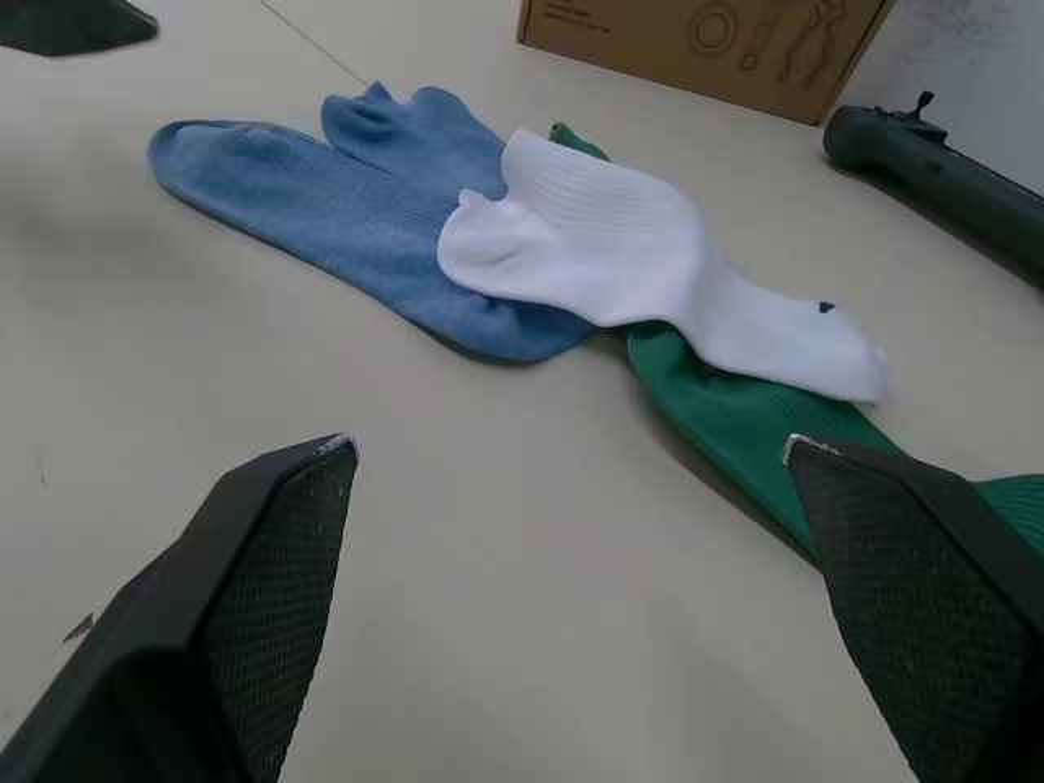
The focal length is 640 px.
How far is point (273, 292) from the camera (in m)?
0.236
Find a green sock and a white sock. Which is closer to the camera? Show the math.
Green sock: at (738, 416), depth ≈ 21.5 cm
White sock: at (589, 237), depth ≈ 26.0 cm
Compare the depths: 21.5 < 26.0
Closer: green sock
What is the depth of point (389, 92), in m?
0.381
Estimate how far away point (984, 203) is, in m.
0.390
